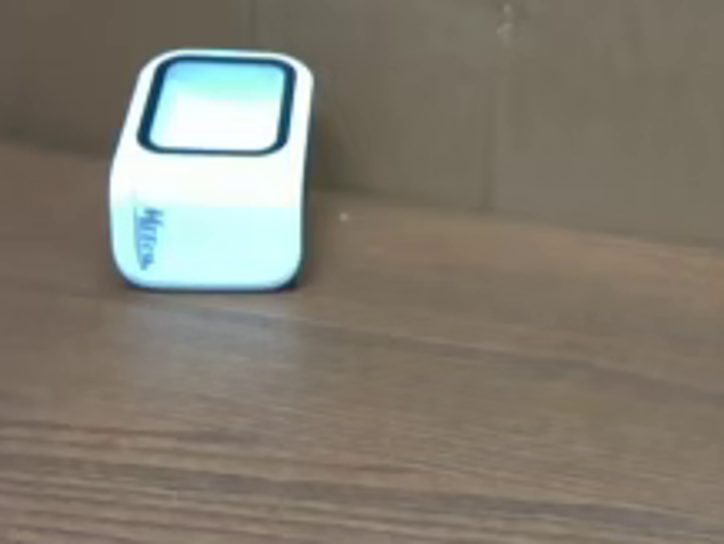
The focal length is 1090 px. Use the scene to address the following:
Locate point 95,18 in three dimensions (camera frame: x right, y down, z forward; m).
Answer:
(-0.156, -0.154, 0.705)

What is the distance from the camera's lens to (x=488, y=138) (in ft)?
2.081

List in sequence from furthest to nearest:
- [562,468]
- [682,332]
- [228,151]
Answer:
[228,151]
[682,332]
[562,468]

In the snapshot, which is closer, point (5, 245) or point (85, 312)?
point (85, 312)

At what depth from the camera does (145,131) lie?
566mm

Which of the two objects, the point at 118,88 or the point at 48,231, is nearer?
the point at 48,231

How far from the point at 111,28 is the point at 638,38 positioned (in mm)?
324

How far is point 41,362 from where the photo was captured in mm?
504

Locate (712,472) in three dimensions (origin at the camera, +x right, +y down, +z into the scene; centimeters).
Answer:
(14.0, 8.1, 41.6)

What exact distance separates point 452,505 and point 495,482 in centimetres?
2.2

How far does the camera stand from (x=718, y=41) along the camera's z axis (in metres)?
0.560

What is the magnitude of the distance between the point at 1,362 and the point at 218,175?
12.6cm

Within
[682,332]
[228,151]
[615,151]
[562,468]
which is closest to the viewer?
[562,468]

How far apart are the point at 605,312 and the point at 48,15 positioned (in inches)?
15.75

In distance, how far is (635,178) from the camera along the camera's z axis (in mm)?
608

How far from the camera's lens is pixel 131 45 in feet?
2.303

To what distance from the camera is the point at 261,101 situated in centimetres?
58.3

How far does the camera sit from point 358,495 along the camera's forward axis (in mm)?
412

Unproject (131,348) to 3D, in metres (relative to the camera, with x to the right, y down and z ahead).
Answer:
(-0.098, 0.034, 0.514)

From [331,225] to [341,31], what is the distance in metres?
0.113

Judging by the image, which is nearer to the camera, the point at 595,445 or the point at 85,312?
the point at 595,445

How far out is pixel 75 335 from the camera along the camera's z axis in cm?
52.5

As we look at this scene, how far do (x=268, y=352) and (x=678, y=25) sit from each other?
0.907ft
